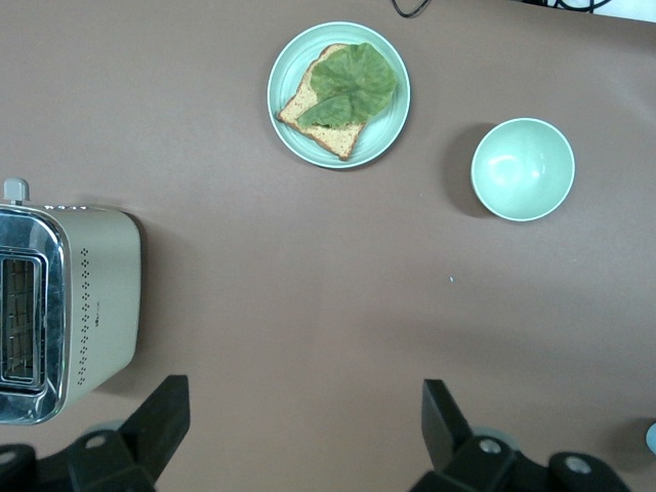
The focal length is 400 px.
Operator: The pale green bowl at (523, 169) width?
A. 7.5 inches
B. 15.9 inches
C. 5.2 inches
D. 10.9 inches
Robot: C
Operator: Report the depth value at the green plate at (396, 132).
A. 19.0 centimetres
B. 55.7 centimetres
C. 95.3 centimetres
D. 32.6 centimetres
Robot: B
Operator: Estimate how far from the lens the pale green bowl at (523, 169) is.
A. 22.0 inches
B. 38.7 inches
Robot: A
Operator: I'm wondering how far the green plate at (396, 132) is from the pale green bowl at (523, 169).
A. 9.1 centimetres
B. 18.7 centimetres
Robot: B
